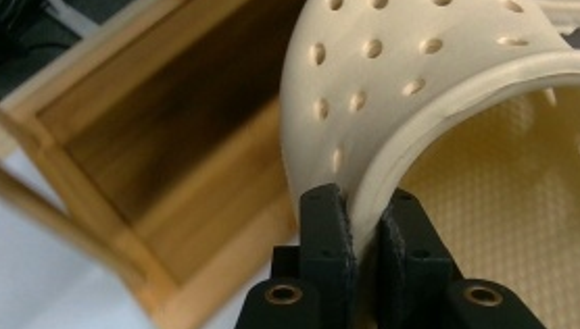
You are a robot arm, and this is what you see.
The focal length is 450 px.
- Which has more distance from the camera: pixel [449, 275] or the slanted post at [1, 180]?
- The slanted post at [1, 180] is the farther one.
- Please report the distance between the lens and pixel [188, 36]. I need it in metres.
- Looks like 0.334 m.
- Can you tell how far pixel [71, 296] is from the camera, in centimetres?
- The camera is 24.6 cm from pixel [71, 296].
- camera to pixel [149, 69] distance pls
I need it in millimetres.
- Around 324 mm.
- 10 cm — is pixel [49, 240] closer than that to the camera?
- no
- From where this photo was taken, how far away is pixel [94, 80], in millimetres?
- Somewhere near 331 mm.
